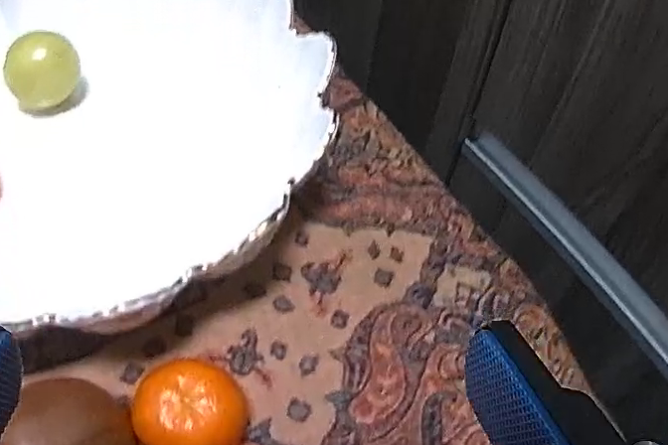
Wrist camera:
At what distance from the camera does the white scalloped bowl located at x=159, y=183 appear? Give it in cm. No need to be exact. The camera is 33 cm from the white scalloped bowl located at x=159, y=183.
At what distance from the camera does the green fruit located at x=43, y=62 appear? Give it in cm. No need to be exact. The camera is 33 cm from the green fruit located at x=43, y=62.
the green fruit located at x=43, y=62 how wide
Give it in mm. I'd estimate 44 mm.
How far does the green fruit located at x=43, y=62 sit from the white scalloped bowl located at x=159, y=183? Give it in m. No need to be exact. About 0.10 m.
